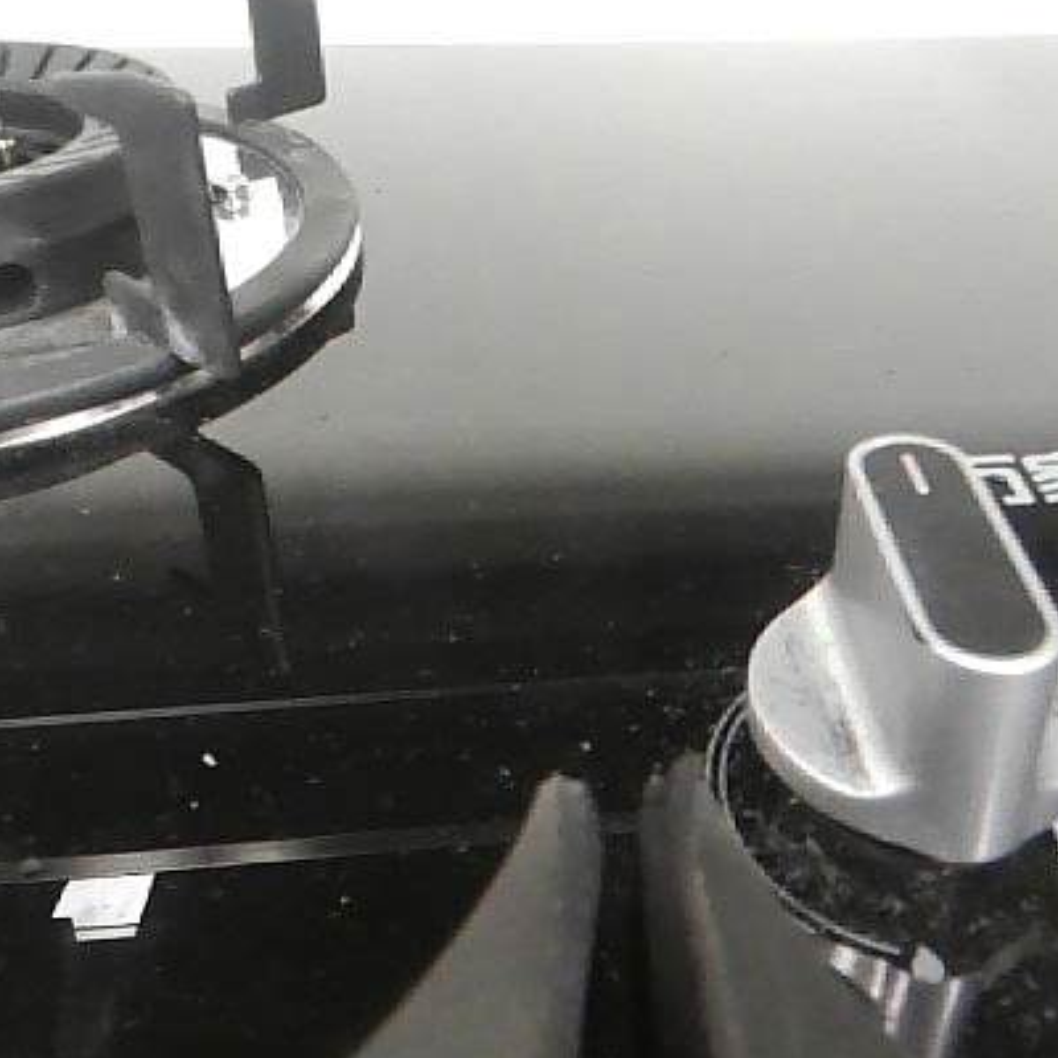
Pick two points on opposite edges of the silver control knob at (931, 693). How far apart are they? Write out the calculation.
True span ≈ 4.0 cm
Endpoints: (863, 834), (1012, 530)
Span in the image = √((1012 - 863)² + (834 - 530)²) = 339 px
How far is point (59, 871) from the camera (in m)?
0.165
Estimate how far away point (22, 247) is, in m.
0.263
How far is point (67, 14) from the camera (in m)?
0.537
